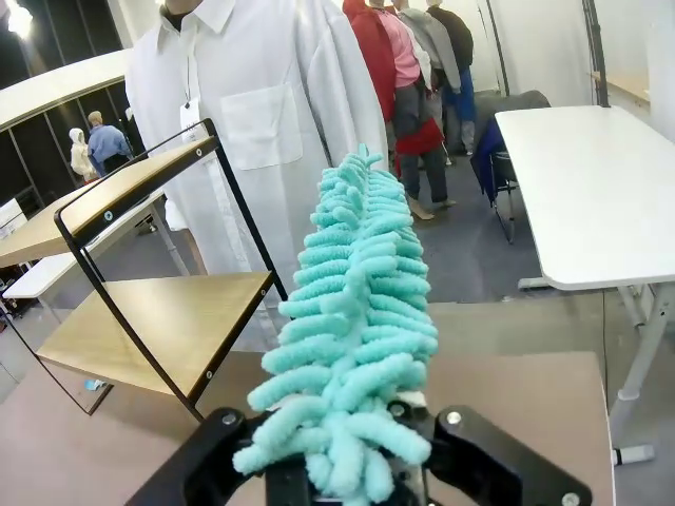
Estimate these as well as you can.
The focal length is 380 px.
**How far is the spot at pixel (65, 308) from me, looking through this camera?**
About 3.33 m

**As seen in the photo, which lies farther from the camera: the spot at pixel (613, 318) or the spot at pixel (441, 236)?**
The spot at pixel (441, 236)

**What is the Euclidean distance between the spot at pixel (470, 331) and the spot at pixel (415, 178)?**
About 1.17 m

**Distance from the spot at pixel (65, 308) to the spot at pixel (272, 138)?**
About 4.00 m

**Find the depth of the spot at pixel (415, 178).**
About 2.39 m

